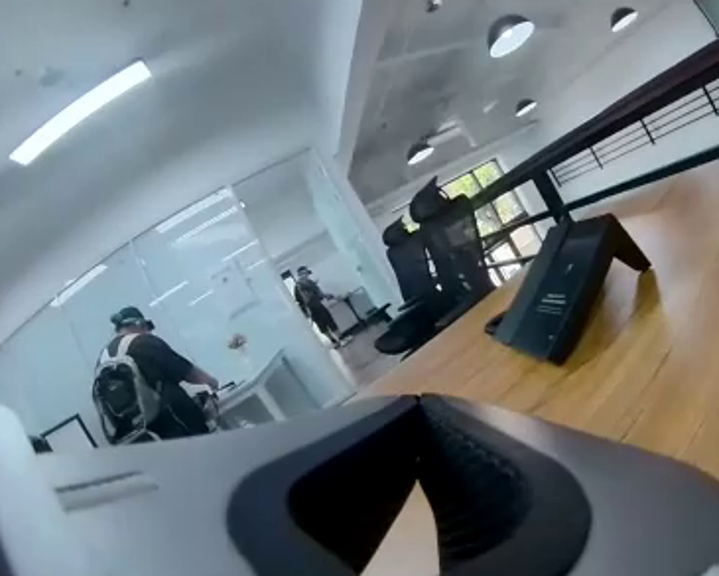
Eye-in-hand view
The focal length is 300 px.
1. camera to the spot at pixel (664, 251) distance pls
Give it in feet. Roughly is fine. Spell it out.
One foot
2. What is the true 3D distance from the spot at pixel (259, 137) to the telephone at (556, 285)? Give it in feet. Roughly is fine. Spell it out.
Eleven feet
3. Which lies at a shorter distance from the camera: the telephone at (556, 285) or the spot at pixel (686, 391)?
The spot at pixel (686, 391)
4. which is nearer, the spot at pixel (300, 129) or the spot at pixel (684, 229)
The spot at pixel (684, 229)
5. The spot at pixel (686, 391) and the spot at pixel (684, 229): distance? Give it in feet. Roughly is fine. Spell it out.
One foot
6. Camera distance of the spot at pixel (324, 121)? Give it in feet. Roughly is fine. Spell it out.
Nine feet
